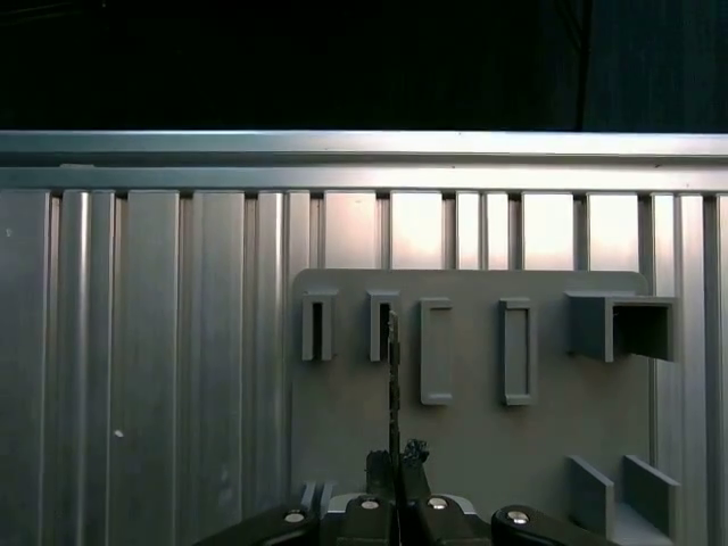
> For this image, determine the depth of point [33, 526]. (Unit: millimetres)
From the viewpoint of this photo, point [33, 526] is 265 mm away.
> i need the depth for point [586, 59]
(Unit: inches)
Point [586, 59] sits 39.0 in from the camera.
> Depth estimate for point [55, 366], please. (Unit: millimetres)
The estimated depth of point [55, 366] from the camera is 265 mm.
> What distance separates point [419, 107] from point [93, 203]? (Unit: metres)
The Euclidean distance from point [419, 107] to point [93, 203] measures 0.938 m.
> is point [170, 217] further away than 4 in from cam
Yes.
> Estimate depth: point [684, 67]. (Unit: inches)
From the viewpoint of this photo, point [684, 67] is 43.2 in away.
